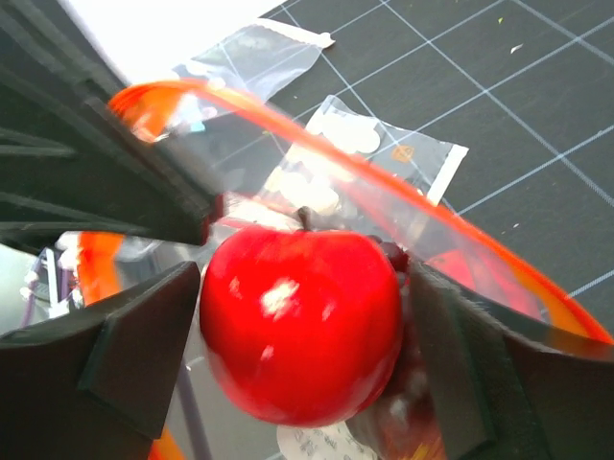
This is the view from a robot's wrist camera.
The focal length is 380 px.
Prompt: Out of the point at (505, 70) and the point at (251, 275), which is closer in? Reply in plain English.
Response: The point at (251, 275) is closest.

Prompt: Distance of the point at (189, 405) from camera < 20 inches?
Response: yes

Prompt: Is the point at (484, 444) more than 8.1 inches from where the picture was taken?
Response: no

